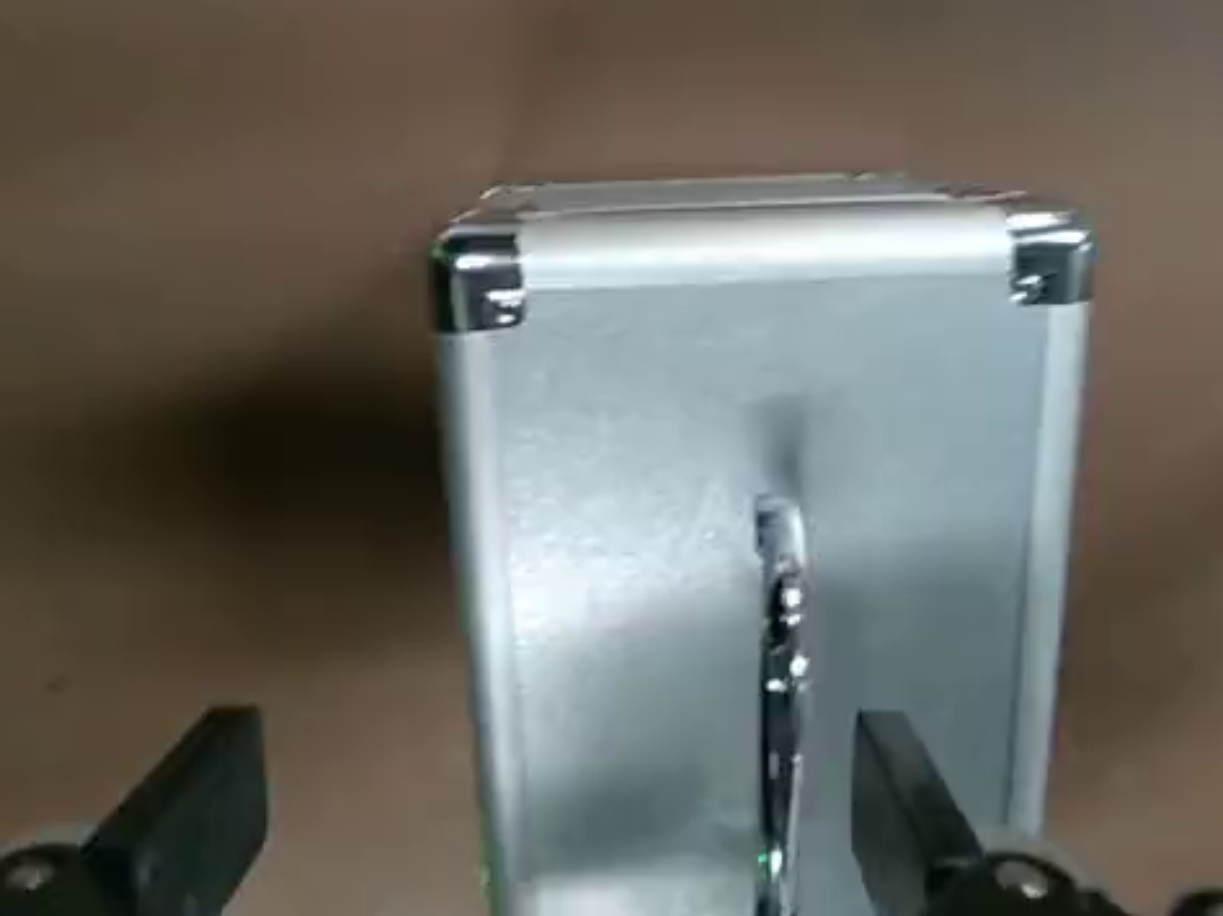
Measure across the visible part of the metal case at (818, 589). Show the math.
True size ≈ 15.2 cm
Endpoints: (466, 601), (1062, 582)
Size in the image = √((1062 − 466)² + (601 − 582)²) = 596 px
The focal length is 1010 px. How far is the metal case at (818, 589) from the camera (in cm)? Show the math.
Depth = focal length × true size / size in the image = 1010 × 15.2 / 596 = 25.8 cm
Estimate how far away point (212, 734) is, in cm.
12.8
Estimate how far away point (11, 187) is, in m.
0.36
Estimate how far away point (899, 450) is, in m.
0.24
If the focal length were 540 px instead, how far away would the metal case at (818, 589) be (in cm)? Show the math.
Depth = focal length × true size / size in the image = 540 × 15.2 / 596 = 13.8 cm
